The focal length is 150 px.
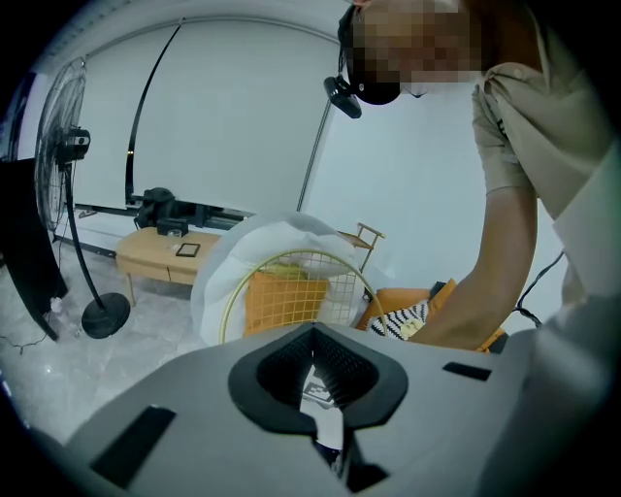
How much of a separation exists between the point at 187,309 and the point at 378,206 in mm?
1824

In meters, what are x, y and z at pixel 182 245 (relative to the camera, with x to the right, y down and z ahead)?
(-0.784, -0.027, 0.728)

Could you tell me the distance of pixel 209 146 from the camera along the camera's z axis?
89.0cm

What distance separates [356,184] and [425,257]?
2.934 ft

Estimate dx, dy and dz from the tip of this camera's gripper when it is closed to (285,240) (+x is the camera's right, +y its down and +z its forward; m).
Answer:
(-0.104, -0.089, 0.438)

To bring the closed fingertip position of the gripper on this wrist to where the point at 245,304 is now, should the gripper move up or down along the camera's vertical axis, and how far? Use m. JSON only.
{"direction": "down", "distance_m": 0.175}

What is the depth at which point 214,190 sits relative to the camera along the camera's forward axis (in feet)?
3.467

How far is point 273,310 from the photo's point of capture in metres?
0.586

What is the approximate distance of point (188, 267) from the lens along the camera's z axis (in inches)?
23.72

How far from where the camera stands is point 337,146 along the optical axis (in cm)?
105.4

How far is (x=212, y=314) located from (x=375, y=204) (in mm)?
1485

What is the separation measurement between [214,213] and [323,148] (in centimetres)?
115.6

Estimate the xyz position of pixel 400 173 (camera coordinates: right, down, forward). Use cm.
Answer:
(89.5, -76.9, 124.2)

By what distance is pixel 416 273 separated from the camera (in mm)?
1162

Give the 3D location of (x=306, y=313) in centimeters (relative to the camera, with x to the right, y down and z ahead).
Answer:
(-2.5, 31.2, 68.5)

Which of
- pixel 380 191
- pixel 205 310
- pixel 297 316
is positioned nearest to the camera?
pixel 205 310

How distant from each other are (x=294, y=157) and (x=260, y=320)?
1.215 m

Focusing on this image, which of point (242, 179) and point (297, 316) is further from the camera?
point (242, 179)

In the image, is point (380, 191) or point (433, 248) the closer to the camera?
point (433, 248)

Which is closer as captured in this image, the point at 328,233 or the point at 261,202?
the point at 328,233

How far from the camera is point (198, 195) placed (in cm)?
102.6

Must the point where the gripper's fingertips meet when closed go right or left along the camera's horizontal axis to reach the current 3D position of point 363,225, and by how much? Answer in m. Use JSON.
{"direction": "right", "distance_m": 0.456}

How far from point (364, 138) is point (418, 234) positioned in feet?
3.266

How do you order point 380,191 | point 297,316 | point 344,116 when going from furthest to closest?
1. point 380,191
2. point 344,116
3. point 297,316

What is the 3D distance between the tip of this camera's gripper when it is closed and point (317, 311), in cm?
69.3

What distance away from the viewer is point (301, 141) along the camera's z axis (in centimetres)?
106.7

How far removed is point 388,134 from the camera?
3.530 ft
